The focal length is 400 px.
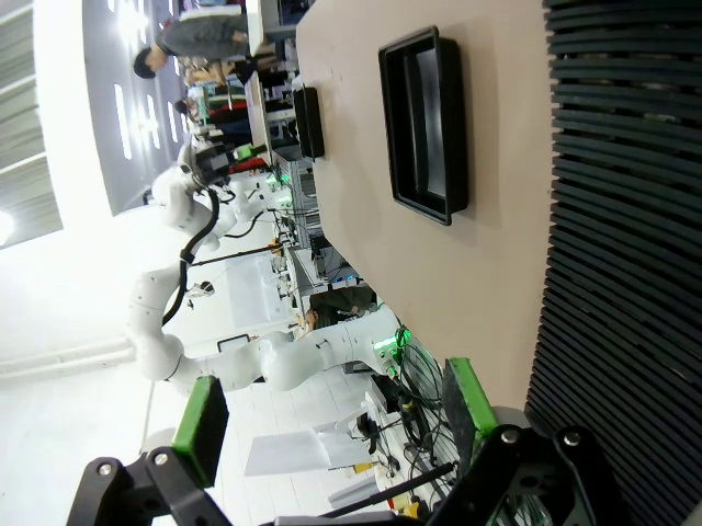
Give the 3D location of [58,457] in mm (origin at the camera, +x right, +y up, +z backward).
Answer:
(-2630, -1679, -2584)

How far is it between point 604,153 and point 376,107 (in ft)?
1.348

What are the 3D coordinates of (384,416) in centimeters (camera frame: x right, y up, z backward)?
(10.4, -47.5, -122.6)

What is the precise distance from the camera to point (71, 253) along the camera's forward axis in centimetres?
352.2

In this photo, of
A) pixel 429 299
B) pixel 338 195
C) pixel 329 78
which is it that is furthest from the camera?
pixel 338 195

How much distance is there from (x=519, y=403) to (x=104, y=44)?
17.167ft

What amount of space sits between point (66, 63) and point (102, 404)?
353.1 cm

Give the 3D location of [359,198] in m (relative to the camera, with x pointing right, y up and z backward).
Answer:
(0.013, 0.132, -0.729)

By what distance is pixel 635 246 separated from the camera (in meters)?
0.182

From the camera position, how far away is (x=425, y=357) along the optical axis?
0.964 metres

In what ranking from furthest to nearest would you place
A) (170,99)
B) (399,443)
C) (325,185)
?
(170,99)
(399,443)
(325,185)

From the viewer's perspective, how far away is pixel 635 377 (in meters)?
0.193

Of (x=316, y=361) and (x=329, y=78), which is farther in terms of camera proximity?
(x=316, y=361)

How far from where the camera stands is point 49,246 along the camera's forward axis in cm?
340.4

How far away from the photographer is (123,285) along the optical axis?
3796 mm

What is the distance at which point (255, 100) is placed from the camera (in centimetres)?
250.8

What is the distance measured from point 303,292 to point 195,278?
95.3cm

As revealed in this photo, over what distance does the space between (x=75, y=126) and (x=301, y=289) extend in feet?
9.862

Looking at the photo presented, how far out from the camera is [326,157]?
89.8 centimetres

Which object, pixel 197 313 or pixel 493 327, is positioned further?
pixel 197 313

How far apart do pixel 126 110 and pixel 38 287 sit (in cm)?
253.6

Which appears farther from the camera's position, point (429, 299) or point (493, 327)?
point (429, 299)

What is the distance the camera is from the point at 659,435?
17.3cm
